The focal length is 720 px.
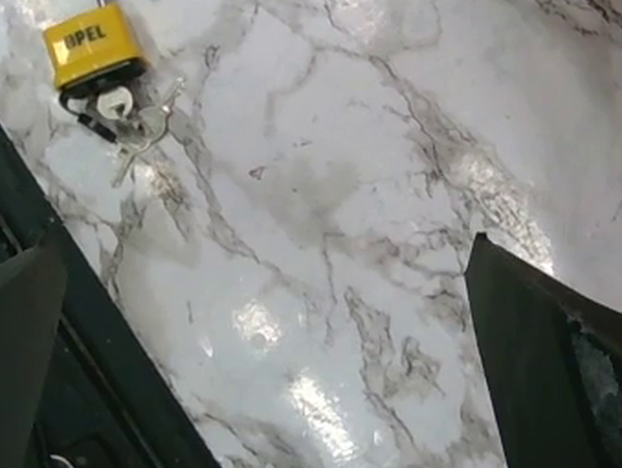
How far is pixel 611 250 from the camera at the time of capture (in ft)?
1.256

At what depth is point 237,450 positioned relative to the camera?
410 mm

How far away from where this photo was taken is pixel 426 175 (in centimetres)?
38.6

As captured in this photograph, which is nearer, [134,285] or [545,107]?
[545,107]

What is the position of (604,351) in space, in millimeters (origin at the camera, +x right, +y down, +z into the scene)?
(36, 14, 90)

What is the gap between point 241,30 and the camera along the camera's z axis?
387 mm

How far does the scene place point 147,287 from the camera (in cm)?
40.5

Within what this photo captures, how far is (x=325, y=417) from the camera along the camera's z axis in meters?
0.404

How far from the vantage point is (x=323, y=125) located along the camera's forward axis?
0.388 m

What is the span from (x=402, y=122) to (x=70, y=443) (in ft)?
0.849

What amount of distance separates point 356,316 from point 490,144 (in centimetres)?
11.7

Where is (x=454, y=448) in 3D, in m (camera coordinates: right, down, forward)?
(0.077, 0.114, 0.400)

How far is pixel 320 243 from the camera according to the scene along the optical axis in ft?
1.295

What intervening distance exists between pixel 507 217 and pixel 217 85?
6.76 inches

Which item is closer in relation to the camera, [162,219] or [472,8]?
[472,8]

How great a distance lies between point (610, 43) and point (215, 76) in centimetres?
21.0

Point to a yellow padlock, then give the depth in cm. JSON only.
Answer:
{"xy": [96, 44], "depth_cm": 36.6}
